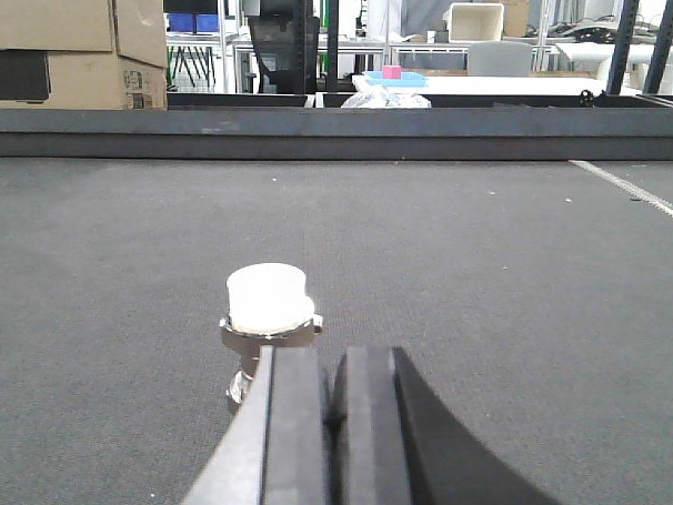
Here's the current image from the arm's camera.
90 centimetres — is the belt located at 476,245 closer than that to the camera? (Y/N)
Y.
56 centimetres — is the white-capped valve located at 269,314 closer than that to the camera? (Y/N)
Y.
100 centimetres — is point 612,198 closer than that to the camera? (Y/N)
Y.
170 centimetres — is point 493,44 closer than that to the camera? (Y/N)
N.
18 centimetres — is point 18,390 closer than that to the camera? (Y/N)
N.
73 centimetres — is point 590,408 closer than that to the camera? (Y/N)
Y.
